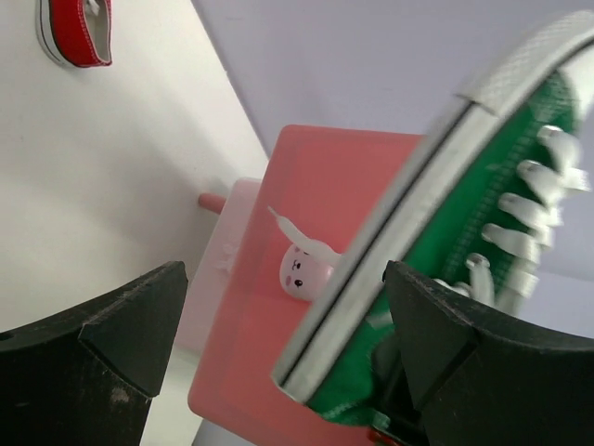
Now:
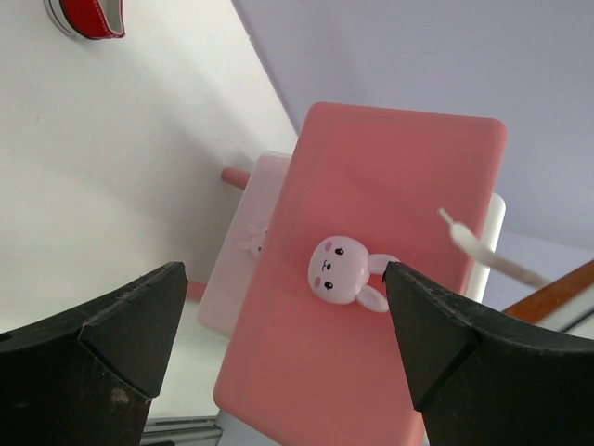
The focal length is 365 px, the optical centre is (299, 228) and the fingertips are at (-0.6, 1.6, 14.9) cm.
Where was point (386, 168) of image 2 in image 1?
[349, 180]
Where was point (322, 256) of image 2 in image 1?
[292, 257]
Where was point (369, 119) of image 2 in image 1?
[334, 138]
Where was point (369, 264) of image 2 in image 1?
[335, 262]
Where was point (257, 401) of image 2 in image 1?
[231, 402]
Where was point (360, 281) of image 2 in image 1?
[328, 277]
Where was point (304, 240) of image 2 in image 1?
[276, 246]
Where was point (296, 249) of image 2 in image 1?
[268, 255]
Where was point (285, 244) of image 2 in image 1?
[258, 251]
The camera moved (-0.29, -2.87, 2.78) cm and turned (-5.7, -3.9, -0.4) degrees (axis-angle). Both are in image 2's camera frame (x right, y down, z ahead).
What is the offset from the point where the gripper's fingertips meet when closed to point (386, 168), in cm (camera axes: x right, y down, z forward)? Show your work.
Same point in image 1: (349, 180)
Lens distortion: small
With the camera's turn undone = (349, 180) rotated by (5.7, 3.9, 0.4) degrees = (376, 142)
Disparity in y = 142 − 168 = -26 px
Pixels from centre = 142 − 228 = -86 px
Depth = (focal length × move down − pixels from centre × move ahead) / disparity = (365 × (-2.87) − (-86) × 2.78) / (-26) = (-1047.55 − (-239.08)) / (-26) = -808.47 / (-26) = 31.1 cm
Right of the camera = (x − centre x) × depth / focal length = (386 − 299) × 31.1 / 365 = 7.4 cm
Down from the camera = (y − centre y) × depth / focal length = (168 − 228) × 31.1 / 365 = -5.1 cm
Offset = (right, down, depth) − fingertips = (7.4, -5.1, 31.1) − (-0.6, 1.6, 14.9) = (8.0, -6.7, 16.2) cm
Would closing now pinch that exact spot? no
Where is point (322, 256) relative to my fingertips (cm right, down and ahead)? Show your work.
Same point in image 1: (292, 257)
Lens distortion: small
With the camera's turn undone = (292, 257) rotated by (5.7, 3.9, 0.4) degrees = (317, 221)
Disparity in y = 221 − 256 = -35 px
Pixels from centre = 221 − 228 = -7 px
Depth = (focal length × move down − pixels from centre × move ahead) / disparity = (365 × (-2.87) − (-7) × 2.78) / (-35) = (-1047.55 − (-19.46)) / (-35) = -1028.09 / (-35) = 29.4 cm
Right of the camera = (x − centre x) × depth / focal length = (322 − 299) × 29.4 / 365 = 1.9 cm
Down from the camera = (y − centre y) × depth / focal length = (256 − 228) × 29.4 / 365 = 2.3 cm
Offset = (right, down, depth) − fingertips = (1.9, 2.3, 29.4) − (-0.6, 1.6, 14.9) = (2.5, 0.7, 14.5) cm
Would closing now pinch that exact spot? no
